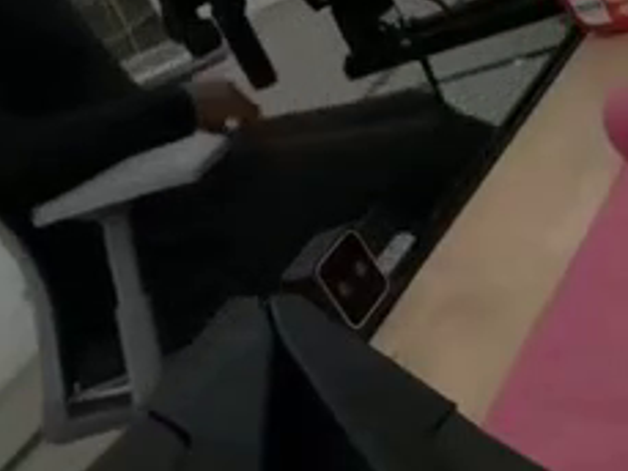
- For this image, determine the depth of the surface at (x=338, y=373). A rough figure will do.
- That's 9 centimeters.
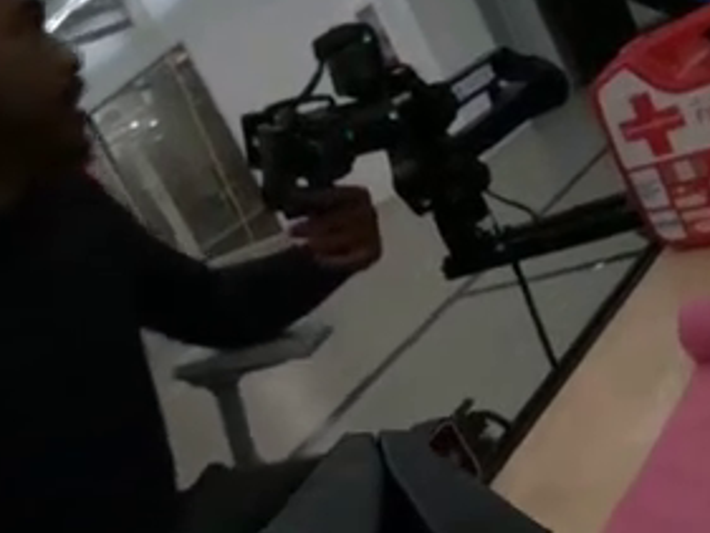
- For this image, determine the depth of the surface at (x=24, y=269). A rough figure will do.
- That's 75 centimeters.
